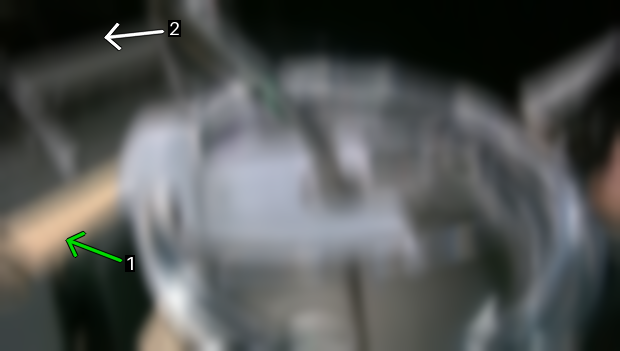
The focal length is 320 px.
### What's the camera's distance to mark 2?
1.68 metres.

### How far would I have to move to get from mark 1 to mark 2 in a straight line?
1.74 metres.

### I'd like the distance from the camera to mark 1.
0.37 metres.

